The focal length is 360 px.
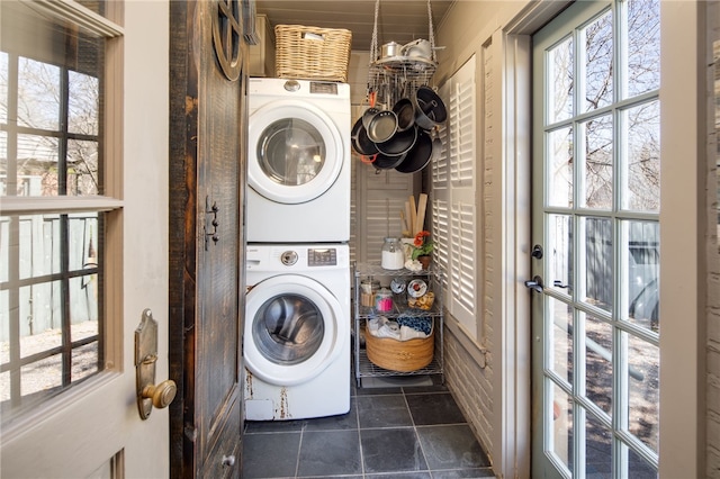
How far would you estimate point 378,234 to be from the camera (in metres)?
2.96

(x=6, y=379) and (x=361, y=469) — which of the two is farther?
(x=361, y=469)

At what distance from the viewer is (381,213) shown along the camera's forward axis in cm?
296

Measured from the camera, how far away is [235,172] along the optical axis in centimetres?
115

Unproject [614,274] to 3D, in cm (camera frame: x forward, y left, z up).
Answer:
(108, -76, -11)

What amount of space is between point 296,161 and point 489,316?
135cm

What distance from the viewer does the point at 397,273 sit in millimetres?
2447

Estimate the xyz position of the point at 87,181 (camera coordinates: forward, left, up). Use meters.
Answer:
(0.51, 0.39, 0.08)

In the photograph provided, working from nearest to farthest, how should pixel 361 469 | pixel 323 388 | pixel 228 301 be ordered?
pixel 228 301, pixel 361 469, pixel 323 388

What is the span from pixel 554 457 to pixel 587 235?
0.88m

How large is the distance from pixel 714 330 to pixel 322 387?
174cm

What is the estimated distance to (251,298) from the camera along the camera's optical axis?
1948 mm

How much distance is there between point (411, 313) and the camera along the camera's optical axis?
2.39 meters

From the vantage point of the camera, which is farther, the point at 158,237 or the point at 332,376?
the point at 332,376

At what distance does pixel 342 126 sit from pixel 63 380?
179cm

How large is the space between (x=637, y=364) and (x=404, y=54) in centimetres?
181

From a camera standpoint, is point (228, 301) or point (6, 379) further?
point (228, 301)

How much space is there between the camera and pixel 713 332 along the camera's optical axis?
0.70 m

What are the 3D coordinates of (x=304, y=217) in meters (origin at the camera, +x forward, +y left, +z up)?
(2.05, 0.32, 0.12)

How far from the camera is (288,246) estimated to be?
6.68 ft

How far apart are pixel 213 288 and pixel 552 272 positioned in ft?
4.02

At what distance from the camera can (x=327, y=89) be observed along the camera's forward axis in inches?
80.6

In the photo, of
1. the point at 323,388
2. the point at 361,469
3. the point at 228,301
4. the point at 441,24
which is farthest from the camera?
the point at 441,24
